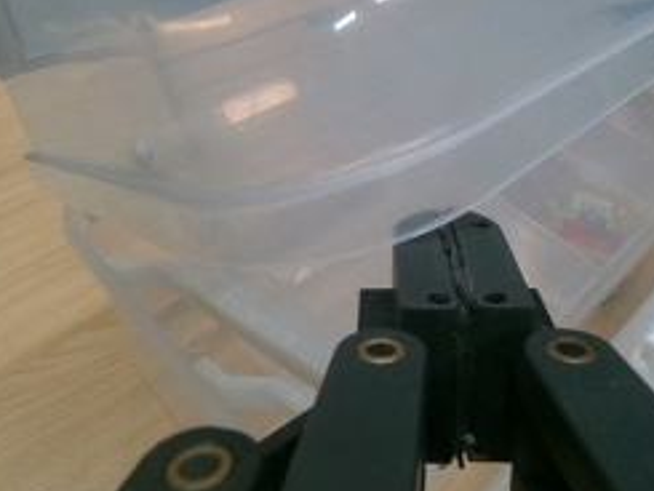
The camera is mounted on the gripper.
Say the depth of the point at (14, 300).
Roughly 31.3 centimeters.
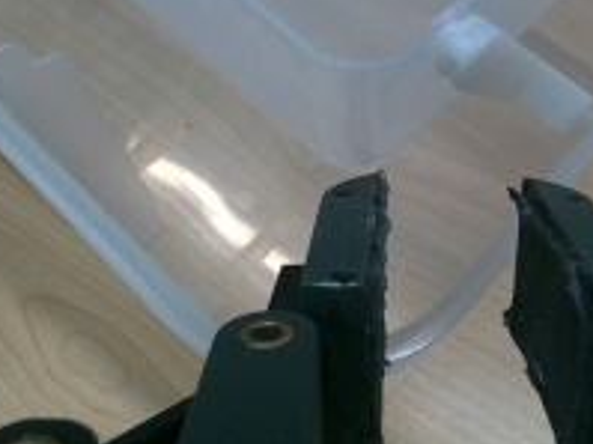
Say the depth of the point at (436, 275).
Roughly 21.2 centimeters.
